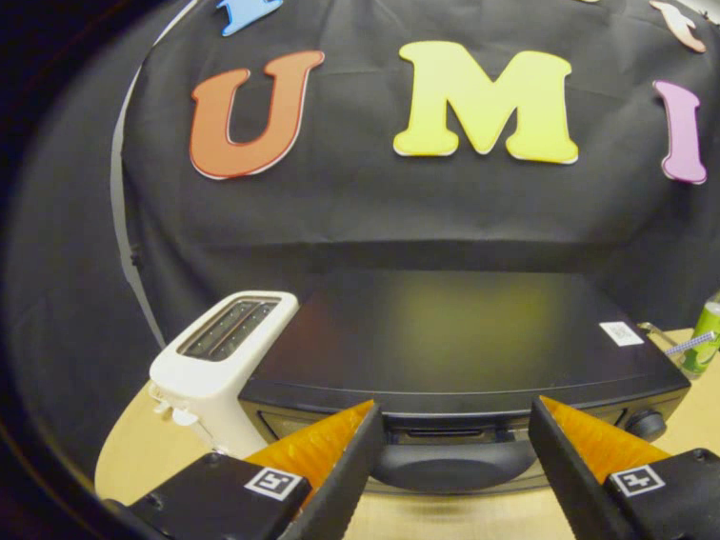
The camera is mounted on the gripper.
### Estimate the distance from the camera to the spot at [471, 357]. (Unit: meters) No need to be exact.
Around 0.19 m

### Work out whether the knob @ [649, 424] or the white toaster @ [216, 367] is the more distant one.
The white toaster

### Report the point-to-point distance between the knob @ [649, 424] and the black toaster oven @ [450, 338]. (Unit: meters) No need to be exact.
Around 0.17 m

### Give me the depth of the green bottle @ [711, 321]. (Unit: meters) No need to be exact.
Around 0.22 m

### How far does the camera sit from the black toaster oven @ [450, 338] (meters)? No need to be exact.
Around 0.22 m

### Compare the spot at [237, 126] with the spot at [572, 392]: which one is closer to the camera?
The spot at [572, 392]

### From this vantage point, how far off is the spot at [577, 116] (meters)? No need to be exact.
Around 0.43 m

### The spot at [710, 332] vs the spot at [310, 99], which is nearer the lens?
The spot at [710, 332]

